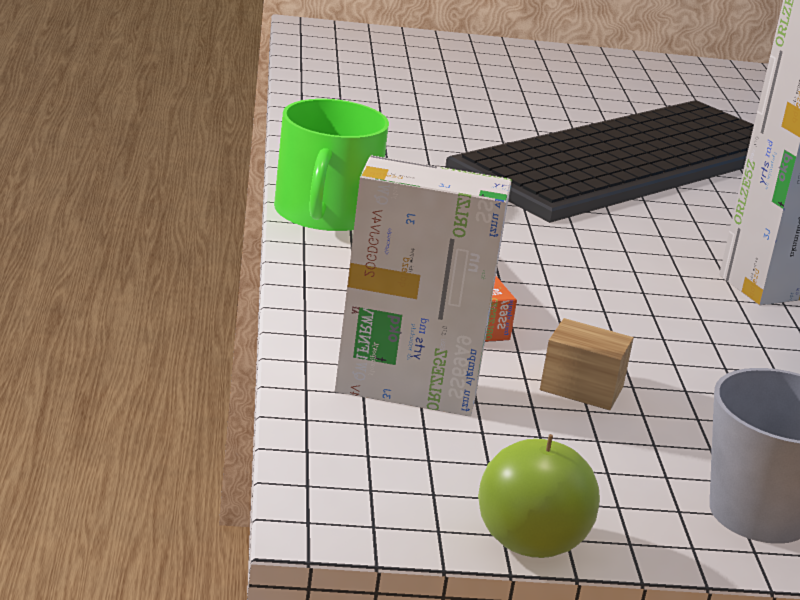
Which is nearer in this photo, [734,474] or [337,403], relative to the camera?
[734,474]

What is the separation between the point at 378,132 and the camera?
4.206 feet

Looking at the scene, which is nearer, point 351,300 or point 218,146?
point 351,300

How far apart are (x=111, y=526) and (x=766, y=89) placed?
1155 millimetres

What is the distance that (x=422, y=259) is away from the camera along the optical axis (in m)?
1.02

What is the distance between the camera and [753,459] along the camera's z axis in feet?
3.09

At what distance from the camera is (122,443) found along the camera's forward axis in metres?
2.25

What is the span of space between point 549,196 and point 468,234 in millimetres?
382

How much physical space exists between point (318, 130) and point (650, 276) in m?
0.30

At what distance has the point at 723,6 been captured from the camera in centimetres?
182.8

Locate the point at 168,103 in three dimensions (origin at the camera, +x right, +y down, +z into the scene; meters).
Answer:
(-0.496, -0.421, 3.464)

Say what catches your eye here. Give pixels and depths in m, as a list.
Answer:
- box [420, 284]: 1.026 m
- keyboard [614, 159]: 1.474 m

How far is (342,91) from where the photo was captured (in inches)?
62.99

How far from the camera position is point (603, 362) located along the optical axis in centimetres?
108.0

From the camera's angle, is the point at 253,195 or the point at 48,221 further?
the point at 48,221

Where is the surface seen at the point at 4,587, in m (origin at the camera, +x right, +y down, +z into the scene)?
(-0.475, 0.345, 1.940)

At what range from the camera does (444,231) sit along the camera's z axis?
1.01m

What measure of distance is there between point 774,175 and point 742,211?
49mm
